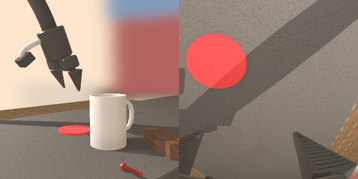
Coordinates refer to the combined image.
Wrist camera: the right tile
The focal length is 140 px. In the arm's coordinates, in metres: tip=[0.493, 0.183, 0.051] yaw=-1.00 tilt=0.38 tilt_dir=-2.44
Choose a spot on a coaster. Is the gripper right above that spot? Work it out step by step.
Coaster: at (216, 61)
Where the gripper would land: (248, 70)
Offset right in the picture ≈ -0.045 m
Offset up in the picture ≈ 0.021 m
Picture right, in the arm's axes = (cos(yaw), sin(yaw)) = (cos(-1.00), sin(-1.00)) = (0.540, -0.841)
Picture up, in the arm's axes = (-sin(yaw), cos(yaw)) = (0.841, 0.540)
Move = offset right · picture right + offset up · picture up = -0.045 · (0.540, -0.841) + 0.021 · (0.841, 0.540) = (-0.007, 0.049) m
Target = tip + move = (0.493, 0.183) + (-0.007, 0.049) = (0.486, 0.232) m
Length of the move = √((-0.007)² + 0.049²) = 0.049 m
Lined up (within 0.02 m)? 0.049 ≥ 0.02, so no
